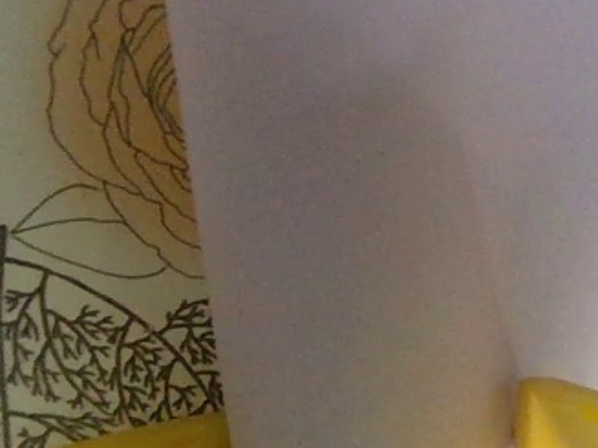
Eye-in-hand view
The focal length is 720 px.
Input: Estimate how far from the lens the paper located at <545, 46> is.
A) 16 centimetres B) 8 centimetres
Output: B) 8 centimetres
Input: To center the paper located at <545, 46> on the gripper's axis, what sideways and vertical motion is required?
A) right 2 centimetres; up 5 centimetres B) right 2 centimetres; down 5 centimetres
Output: A) right 2 centimetres; up 5 centimetres
